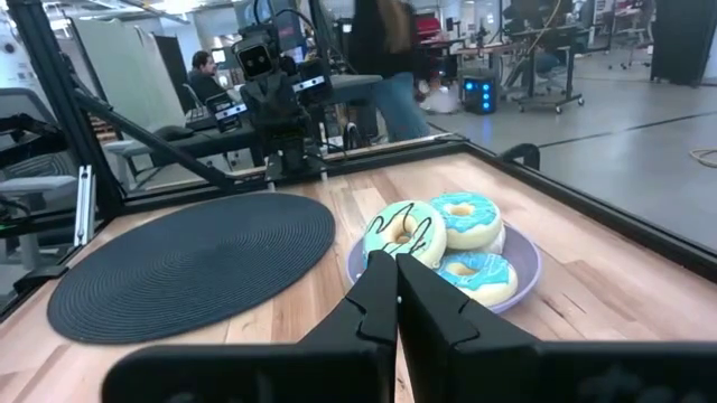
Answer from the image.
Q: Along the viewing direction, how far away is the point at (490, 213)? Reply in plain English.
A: From where the picture was taken, the point at (490, 213) is about 367 mm away.
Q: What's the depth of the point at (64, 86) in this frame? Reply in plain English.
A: The depth at the point at (64, 86) is 607 mm.
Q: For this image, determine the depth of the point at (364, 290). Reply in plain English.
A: The camera sees the point at (364, 290) at a depth of 79 mm.
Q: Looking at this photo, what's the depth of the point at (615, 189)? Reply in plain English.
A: In this image, the depth of the point at (615, 189) is roughly 2328 mm.
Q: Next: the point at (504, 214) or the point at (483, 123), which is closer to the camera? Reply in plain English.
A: Looking at the point at (504, 214) and the point at (483, 123), what sits nearer the lens is the point at (504, 214).
